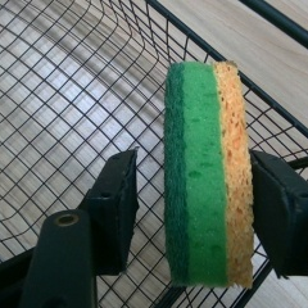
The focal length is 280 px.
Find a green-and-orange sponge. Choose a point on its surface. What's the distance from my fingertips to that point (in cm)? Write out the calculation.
Where the fingertips would meet: at (189, 169), depth ≈ 11.2 cm
Green-and-orange sponge: at (208, 173), depth ≈ 7.9 cm
Ahead = object depth - fingertip depth = 7.9 - 11.2 = -3.3 cm
Right of the fingertips ≈ 0.3 cm
Down from the fingertips ≈ -0.1 cm
Straight-line distance = √(ahead² + right² + down²) = √((-3.3)² + 0.3² + (-0.1)²) = 3.3 cm
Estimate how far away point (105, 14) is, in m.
0.206
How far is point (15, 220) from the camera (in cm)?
17.9
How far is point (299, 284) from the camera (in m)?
0.179
